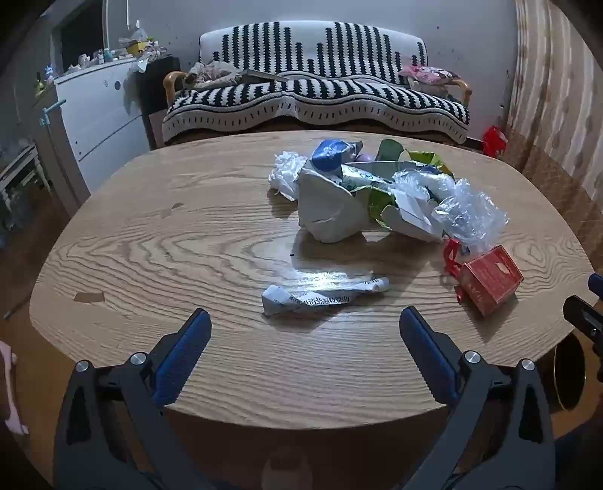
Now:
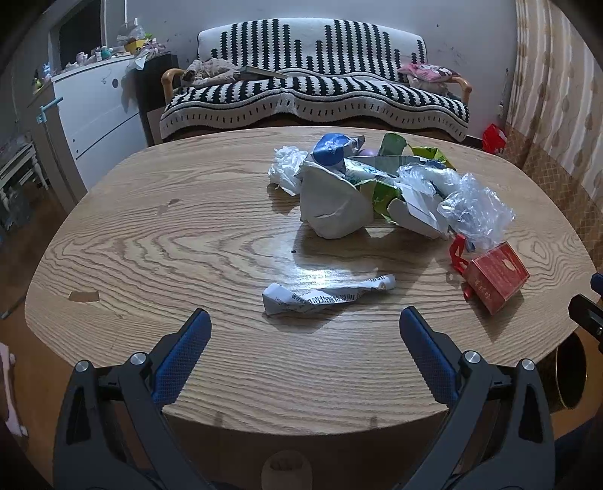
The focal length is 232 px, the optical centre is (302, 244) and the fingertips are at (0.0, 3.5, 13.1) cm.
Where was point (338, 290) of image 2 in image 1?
[333, 292]
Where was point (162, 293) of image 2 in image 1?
[166, 294]
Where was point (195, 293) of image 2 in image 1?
[197, 294]
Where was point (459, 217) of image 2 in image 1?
[453, 222]
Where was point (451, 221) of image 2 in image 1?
[445, 225]
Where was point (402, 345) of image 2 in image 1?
[395, 345]
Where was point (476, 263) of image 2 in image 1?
[468, 266]
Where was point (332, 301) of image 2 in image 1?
[327, 303]
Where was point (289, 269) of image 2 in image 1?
[287, 272]
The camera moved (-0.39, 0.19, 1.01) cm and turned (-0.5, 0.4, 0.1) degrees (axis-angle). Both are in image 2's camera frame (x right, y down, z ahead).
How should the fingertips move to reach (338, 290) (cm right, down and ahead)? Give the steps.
In image 1: (333, 292)
Lens distortion: small
Without the rotation = (333, 292) rotated by (0.5, -0.4, -0.1) degrees = (331, 290)
Shift in x = 331 - 338 = -7 px, too small to triangulate
Estimated depth: about 18.0 cm
Right of the camera: about 2.9 cm
Down from the camera: about 3.7 cm
Offset = (right, down, depth) - fingertips = (2.9, 3.7, 18.0) - (0.0, 3.5, 13.1) = (2.9, 0.2, 4.9) cm
Between the fingers? no
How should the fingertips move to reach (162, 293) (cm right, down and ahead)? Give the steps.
In image 1: (166, 294)
Lens distortion: too large to triangulate
Estimated depth: about 18.9 cm
Right of the camera: about -13.4 cm
Down from the camera: about 4.7 cm
Offset = (right, down, depth) - fingertips = (-13.4, 4.7, 18.9) - (0.0, 3.5, 13.1) = (-13.4, 1.2, 5.8) cm
Between the fingers? no
